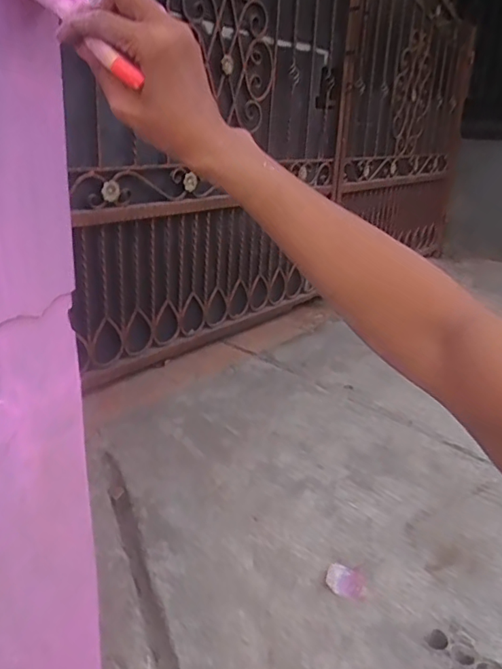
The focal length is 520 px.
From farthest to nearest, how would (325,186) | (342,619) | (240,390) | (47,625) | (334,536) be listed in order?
(325,186) > (240,390) > (334,536) > (342,619) > (47,625)

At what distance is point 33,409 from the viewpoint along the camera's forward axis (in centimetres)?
52.9

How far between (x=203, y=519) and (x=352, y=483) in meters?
0.380

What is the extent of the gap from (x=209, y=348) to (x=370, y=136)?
1353 millimetres

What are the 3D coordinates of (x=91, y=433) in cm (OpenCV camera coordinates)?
(-42.3, 26.1, 138.1)

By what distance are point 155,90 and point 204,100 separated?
0.110ft

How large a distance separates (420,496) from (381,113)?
1.933 meters

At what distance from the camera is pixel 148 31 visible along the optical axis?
1.037 feet

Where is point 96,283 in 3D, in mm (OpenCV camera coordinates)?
(-435, -144, 1446)

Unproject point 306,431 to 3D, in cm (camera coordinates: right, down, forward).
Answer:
(15.5, 27.0, 148.3)

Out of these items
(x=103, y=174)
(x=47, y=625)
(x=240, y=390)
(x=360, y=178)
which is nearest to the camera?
(x=47, y=625)

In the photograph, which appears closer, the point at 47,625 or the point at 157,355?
the point at 47,625

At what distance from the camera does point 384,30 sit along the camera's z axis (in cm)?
229.7

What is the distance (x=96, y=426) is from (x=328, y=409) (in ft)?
2.234

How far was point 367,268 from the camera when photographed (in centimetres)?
37.2

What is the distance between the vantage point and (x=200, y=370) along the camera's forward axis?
1.761 metres

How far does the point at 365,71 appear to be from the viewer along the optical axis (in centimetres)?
222.3

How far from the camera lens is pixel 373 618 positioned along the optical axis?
955mm

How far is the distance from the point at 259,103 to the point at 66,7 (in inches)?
59.05

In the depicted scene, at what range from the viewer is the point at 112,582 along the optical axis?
3.205 ft

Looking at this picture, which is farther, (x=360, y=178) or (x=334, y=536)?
(x=360, y=178)

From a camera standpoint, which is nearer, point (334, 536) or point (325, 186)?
point (334, 536)

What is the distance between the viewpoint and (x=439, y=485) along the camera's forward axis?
130.0cm
